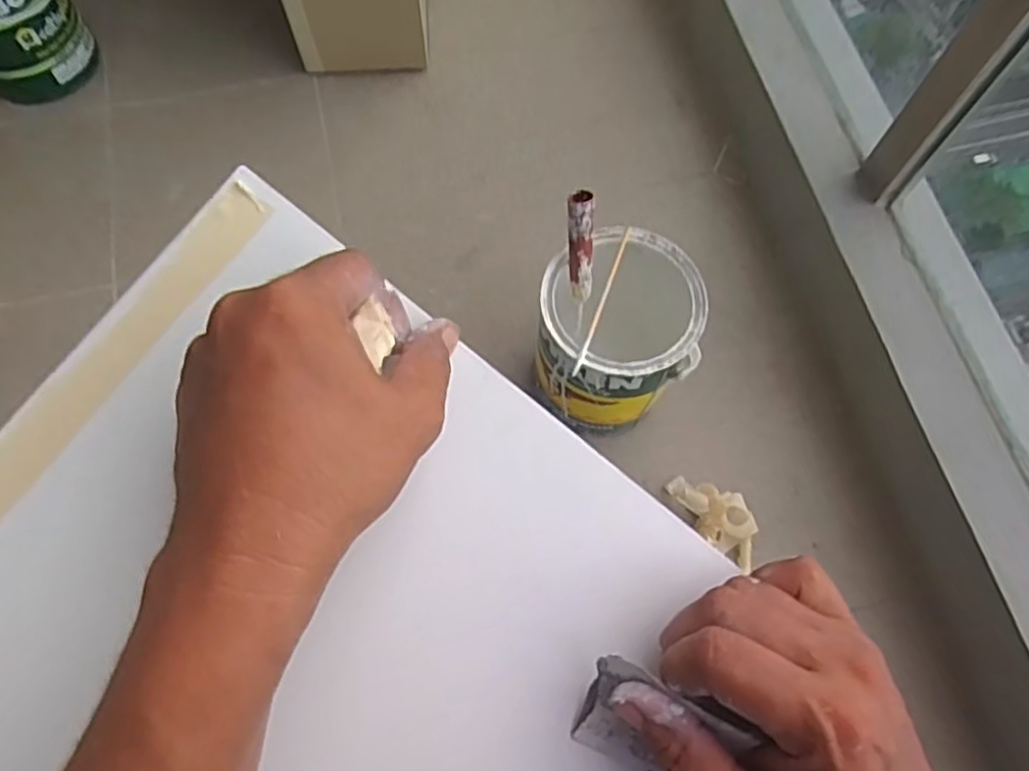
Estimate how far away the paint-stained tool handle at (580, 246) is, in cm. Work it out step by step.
Endpoints: (580, 189), (580, 302)
Real span ≈ 11.2 cm
Span in the image = 302 - 189 = 113 px
Focal length ≈ 700 px
Depth = focal length * real span / span in the image = 700 * 11.2 / 113 = 69.4 cm
